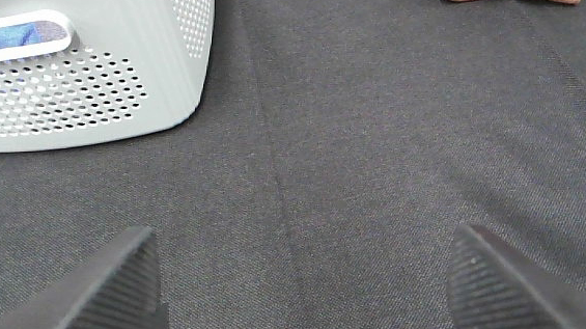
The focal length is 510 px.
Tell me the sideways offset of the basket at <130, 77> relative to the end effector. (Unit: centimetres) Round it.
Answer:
Something like 14 centimetres left.
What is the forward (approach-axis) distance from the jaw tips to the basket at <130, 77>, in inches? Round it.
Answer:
Roughly 12 inches ahead of the tips.
